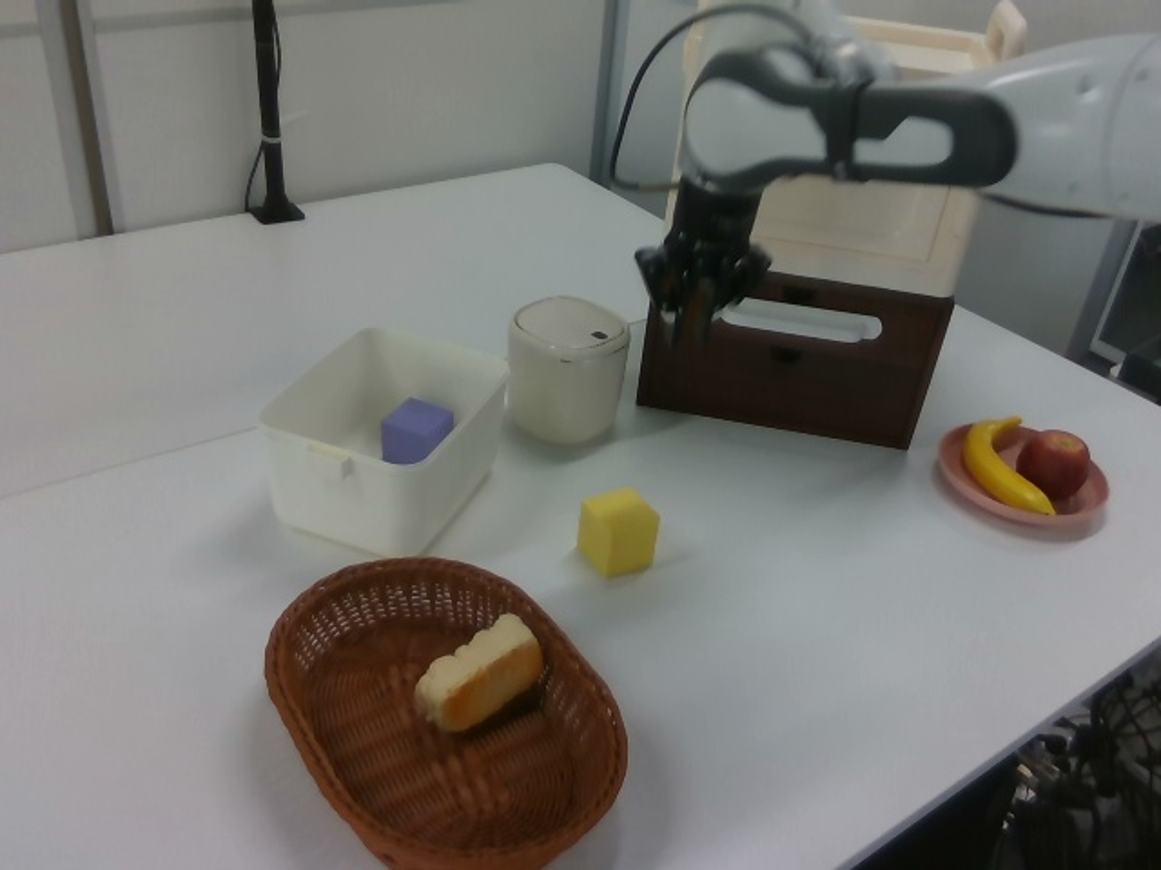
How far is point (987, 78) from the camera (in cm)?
67.2
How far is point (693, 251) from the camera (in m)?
1.004
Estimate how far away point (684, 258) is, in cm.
100.7
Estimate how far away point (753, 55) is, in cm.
77.1
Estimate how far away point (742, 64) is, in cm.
77.0
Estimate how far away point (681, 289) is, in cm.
102.7
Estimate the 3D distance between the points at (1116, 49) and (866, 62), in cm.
20.3
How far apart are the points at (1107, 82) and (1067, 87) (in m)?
0.021
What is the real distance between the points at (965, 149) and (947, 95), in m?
0.035
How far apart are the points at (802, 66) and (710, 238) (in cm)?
21.5
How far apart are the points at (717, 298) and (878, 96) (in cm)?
36.2
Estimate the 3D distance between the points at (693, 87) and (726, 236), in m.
0.195
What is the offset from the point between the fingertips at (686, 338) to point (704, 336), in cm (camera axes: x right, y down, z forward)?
1.7, -0.1, -0.5
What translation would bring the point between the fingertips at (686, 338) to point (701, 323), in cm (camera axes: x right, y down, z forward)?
1.4, -1.4, 0.0
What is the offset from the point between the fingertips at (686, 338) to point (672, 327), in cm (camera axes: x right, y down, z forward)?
-1.6, -0.8, -2.3
